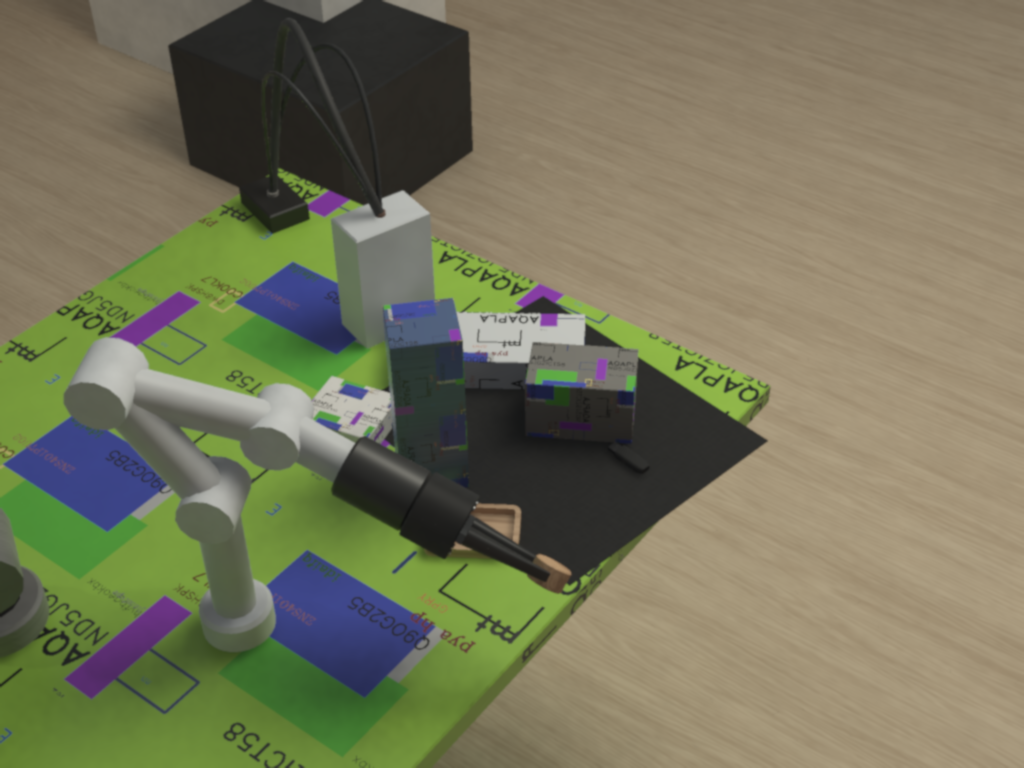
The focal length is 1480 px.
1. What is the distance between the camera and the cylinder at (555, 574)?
1.30 metres
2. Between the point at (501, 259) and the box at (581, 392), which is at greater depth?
The point at (501, 259)
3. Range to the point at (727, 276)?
2.92 metres
